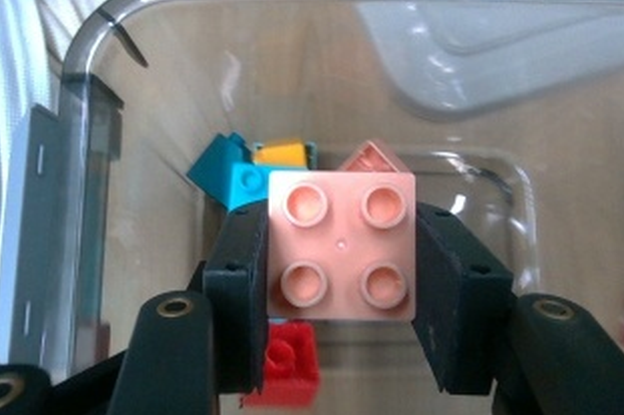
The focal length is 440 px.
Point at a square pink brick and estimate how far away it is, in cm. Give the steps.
Position in the image: (340, 213)
Edges: (342, 173), (342, 317)
Size in pixels = 317 - 173 = 144 px
Real size: about 3.4 cm
Distance from the camera = focal length * real size / size in pixels = 440 * 3.4 / 144 = 10.4 cm
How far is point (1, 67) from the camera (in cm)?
27.3
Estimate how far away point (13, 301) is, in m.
0.14
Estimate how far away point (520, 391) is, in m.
0.07
